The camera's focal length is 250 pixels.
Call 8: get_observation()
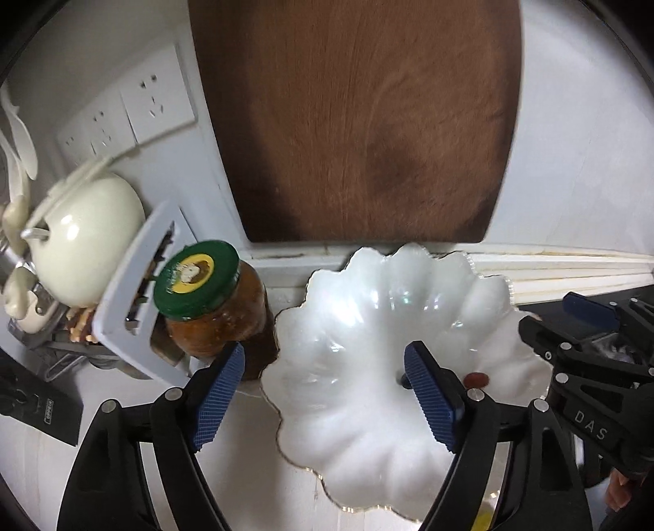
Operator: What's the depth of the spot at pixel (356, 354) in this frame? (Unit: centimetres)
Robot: 26.5 centimetres
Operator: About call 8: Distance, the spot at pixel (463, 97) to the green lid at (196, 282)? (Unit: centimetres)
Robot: 25.6 centimetres
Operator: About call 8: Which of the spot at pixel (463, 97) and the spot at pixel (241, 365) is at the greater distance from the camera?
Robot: The spot at pixel (463, 97)
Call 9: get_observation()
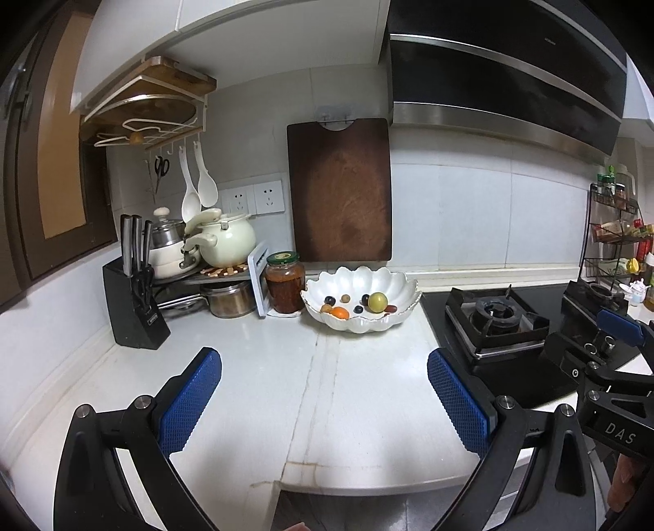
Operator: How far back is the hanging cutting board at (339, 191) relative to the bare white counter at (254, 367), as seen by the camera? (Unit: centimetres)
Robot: 17.3 centimetres
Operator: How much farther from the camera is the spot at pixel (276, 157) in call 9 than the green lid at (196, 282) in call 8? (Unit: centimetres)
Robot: 45.5 centimetres
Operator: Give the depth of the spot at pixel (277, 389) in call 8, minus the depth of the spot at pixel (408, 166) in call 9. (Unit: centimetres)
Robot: -40.3 centimetres
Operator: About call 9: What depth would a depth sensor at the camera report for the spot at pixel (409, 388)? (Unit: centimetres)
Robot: 37.2 centimetres
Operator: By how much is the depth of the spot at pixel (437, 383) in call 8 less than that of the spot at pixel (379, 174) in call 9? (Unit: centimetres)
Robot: 51.8 centimetres
